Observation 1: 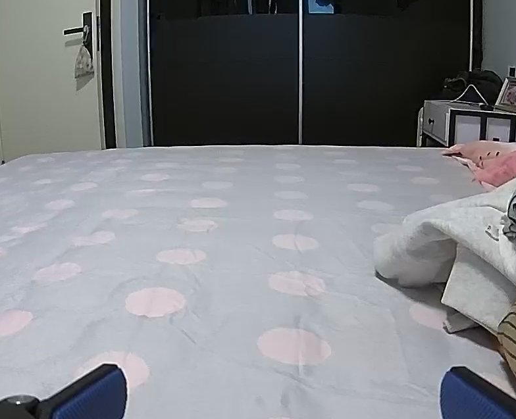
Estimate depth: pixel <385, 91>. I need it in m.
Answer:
approx. 2.44 meters
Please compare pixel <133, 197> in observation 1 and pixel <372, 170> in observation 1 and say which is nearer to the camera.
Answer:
pixel <133, 197> in observation 1
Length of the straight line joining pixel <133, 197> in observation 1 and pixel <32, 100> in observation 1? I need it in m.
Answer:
approx. 1.82 meters
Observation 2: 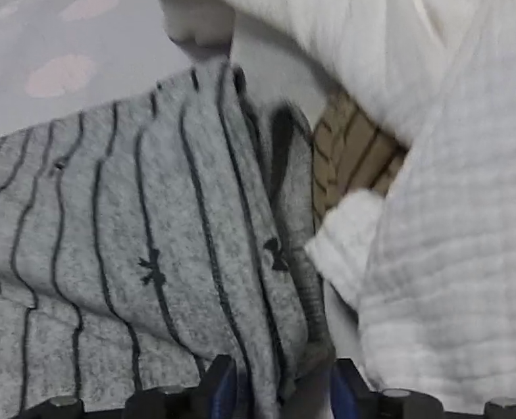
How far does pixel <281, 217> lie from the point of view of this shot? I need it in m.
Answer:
approx. 0.20 meters
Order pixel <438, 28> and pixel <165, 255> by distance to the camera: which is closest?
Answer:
pixel <438, 28>
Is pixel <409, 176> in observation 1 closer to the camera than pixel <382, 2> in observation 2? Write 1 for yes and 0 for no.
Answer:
0
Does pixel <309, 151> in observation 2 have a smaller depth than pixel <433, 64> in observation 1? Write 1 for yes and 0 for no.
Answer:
1
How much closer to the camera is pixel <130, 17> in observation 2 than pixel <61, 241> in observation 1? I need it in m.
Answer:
0.31 meters
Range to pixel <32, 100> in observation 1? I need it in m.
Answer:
approx. 2.46 meters
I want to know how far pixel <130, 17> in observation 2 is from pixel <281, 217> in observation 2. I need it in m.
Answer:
approx. 0.35 meters
